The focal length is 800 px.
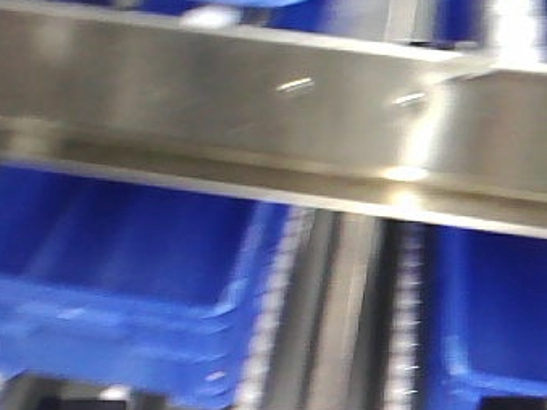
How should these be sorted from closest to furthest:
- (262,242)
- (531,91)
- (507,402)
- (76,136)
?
1. (507,402)
2. (531,91)
3. (76,136)
4. (262,242)

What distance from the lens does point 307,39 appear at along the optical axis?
39.3 cm

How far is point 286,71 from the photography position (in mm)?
403

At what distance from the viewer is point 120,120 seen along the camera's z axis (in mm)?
435

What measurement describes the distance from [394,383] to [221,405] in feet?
0.649

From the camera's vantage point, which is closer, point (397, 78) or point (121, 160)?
point (397, 78)

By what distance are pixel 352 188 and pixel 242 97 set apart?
0.267 ft

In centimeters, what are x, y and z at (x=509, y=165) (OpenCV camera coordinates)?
(12.4, -2.1, 41.7)

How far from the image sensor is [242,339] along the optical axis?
85.9 cm

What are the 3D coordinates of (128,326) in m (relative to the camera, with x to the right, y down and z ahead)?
(-0.148, 0.125, 0.812)

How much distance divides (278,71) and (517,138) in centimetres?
12.6

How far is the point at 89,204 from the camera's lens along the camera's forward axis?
1.023 metres

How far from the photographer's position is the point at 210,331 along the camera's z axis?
2.592 ft

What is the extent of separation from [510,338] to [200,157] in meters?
0.595

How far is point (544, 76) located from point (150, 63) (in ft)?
0.638

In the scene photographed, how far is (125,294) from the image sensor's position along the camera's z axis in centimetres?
93.5

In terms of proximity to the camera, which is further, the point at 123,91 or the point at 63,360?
the point at 63,360

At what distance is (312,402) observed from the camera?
892 millimetres

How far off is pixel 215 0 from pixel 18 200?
56.6 cm

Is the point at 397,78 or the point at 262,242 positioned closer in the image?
the point at 397,78

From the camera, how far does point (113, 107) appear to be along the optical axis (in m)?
0.429

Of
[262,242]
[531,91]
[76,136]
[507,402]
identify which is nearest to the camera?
[507,402]

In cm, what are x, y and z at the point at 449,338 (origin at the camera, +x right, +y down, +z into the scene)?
(17.5, 13.2, 77.9)
